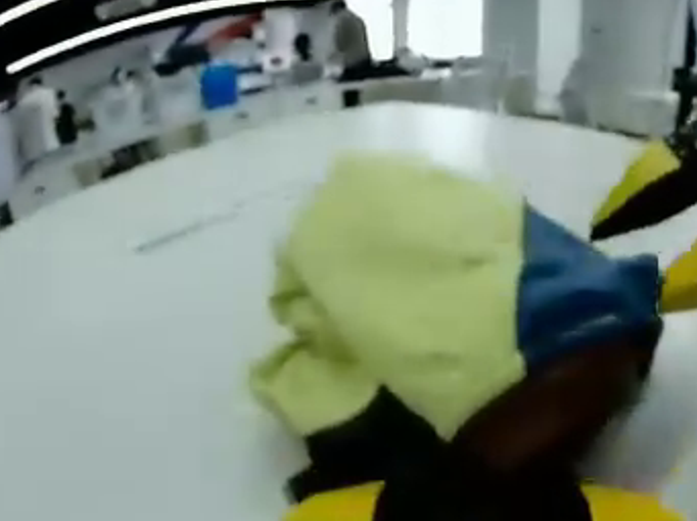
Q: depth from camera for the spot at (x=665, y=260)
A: 25.1 centimetres
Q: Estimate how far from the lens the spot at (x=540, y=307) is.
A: 11.9 centimetres
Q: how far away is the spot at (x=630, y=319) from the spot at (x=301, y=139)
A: 75.5 centimetres
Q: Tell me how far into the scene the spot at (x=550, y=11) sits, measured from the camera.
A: 354.8 centimetres
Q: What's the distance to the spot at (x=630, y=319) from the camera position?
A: 10.9 centimetres
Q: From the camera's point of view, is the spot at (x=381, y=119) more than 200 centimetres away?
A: no
